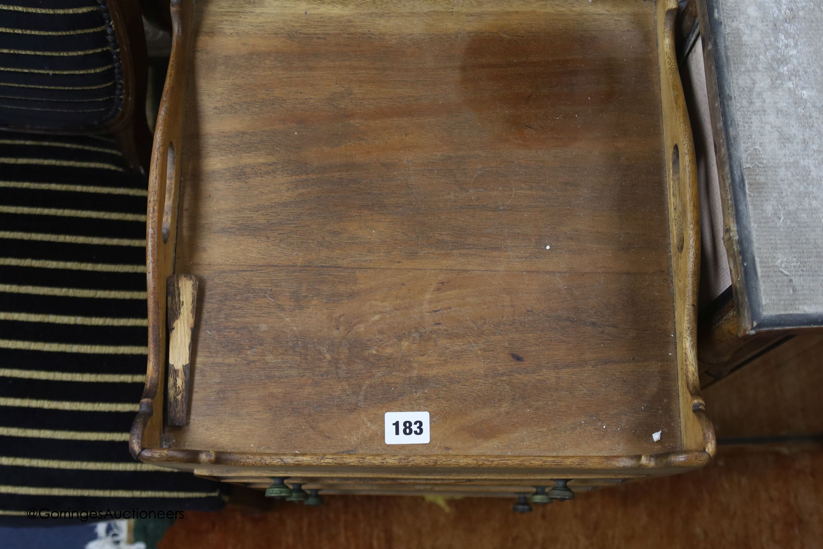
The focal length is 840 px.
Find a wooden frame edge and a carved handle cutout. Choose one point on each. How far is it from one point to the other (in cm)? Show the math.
Wooden frame edge: pixel (439, 464), depth ≈ 68.6 cm
Carved handle cutout: pixel (169, 192), depth ≈ 73.7 cm
Offset in the image plane ≈ 32.6 cm
Depth offset = 73.7 - 68.6 = 5.1 cm
Distance = √(offset in the image plane² + depth offset²) = √(32.6² + 5.1²) = 33.0 cm
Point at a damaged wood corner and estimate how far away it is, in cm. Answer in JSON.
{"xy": [179, 344], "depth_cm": 72.1}
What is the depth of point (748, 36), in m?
0.715
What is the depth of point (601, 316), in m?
0.734
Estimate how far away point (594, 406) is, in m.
0.718
